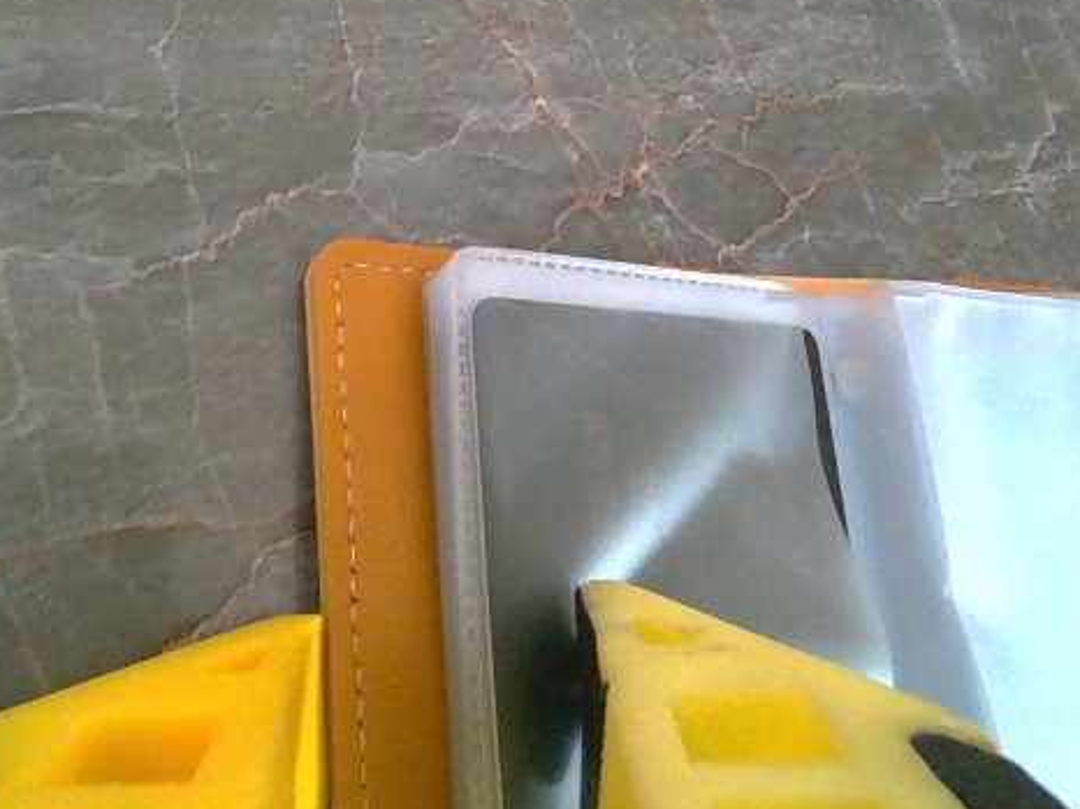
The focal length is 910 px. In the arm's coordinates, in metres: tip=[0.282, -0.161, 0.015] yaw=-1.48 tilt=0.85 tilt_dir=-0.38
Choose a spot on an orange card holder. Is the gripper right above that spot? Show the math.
Orange card holder: pixel (376, 508)
Where the gripper would land: (449, 637)
Error right in the image ≈ -0.008 m
Error up in the image ≈ 0.014 m
Image right, in the arm's axes = (cos(yaw), sin(yaw)) = (cos(-1.48), sin(-1.48)) = (0.091, -0.996)
Image up, in the arm's axes = (-sin(yaw), cos(yaw)) = (0.996, 0.091)
Move = error right × image right + error up × image up = -0.008 × (0.091, -0.996) + 0.014 × (0.996, 0.091) = (0.013, 0.009) m
Goal = tip + move = (0.282, -0.161) + (0.013, 0.009) = (0.295, -0.152) m
Length of the move = √(0.013² + 0.009²) = 0.016 m
Lined up (within 0.02 m)? 0.016 < 0.02, so yes
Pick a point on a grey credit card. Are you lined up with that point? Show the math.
Grey credit card: pixel (647, 439)
Where the gripper would land: (449, 637)
Error right in the image ≈ 0.025 m
Error up in the image ≈ 0.022 m
Image right, in the arm's axes = (cos(yaw), sin(yaw)) = (cos(-1.48), sin(-1.48)) = (0.091, -0.996)
Image up, in the arm's axes = (-sin(yaw), cos(yaw)) = (0.996, 0.091)
Move = error right × image right + error up × image up = 0.025 × (0.091, -0.996) + 0.022 × (0.996, 0.091) = (0.024, -0.023) m
Goal = tip + move = (0.282, -0.161) + (0.024, -0.023) = (0.306, -0.184) m
Length of the move = √(0.024² + (-0.023)²) = 0.033 m
Lined up (within 0.02 m)? 0.033 ≥ 0.02, so no
